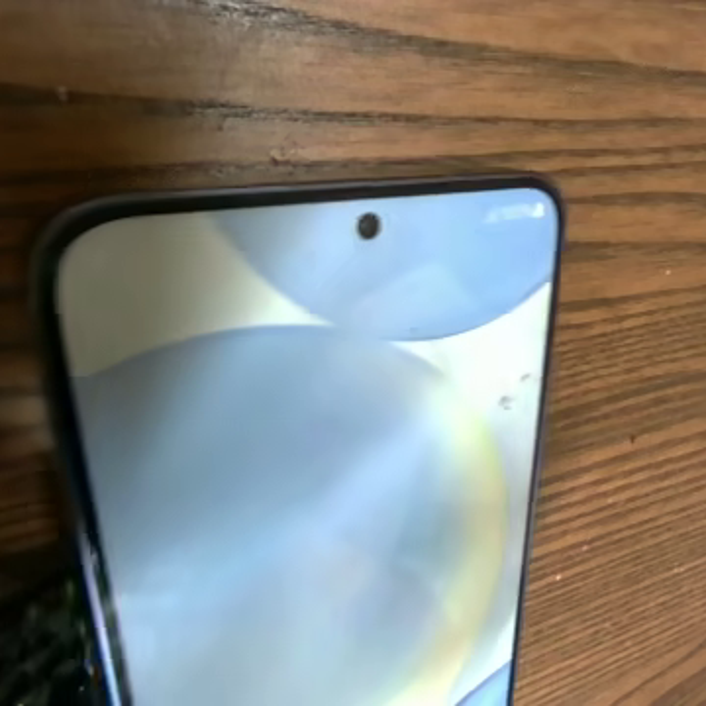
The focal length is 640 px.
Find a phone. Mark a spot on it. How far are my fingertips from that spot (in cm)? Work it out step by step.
Where the fingertips would meet: pixel (430, 579), depth ≈ 9.5 cm
Phone: pixel (299, 330), depth ≈ 9.3 cm
Forward = object depth - fingertip depth = 9.3 - 9.5 = -0.2 cm
Right of the fingertips ≈ -1.9 cm
Down from the fingertips ≈ -3.7 cm
Distance = sqrt(forward^2 + right^2 + down^2) = sqrt((-0.2)^2 + (-1.9)^2 + (-3.7)^2) = 4.2 cm
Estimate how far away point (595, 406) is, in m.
0.133
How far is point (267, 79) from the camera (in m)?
0.083
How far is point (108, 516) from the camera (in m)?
0.087
